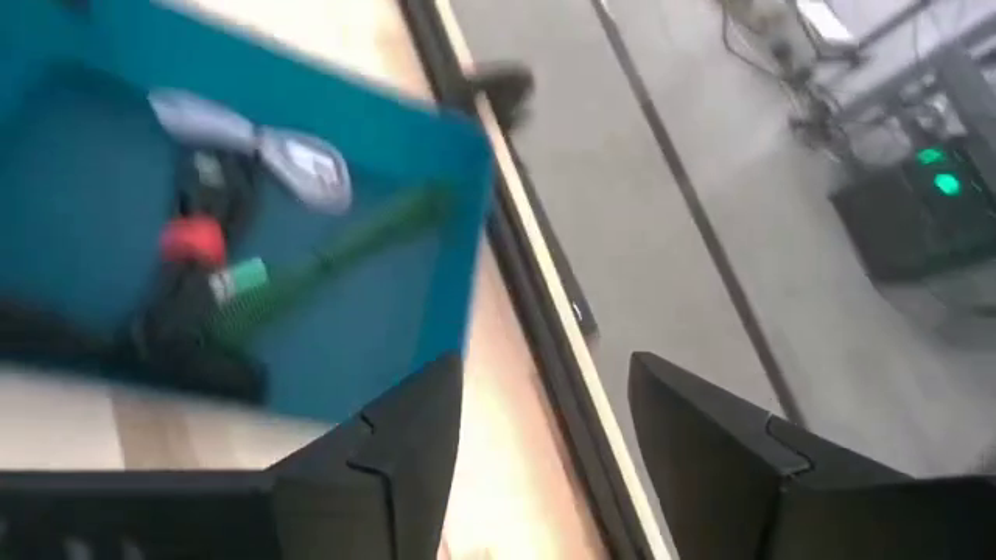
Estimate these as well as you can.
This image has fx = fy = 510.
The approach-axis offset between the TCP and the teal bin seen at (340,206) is 21.7 cm.
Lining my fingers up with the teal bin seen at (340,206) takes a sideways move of 11.2 cm left.
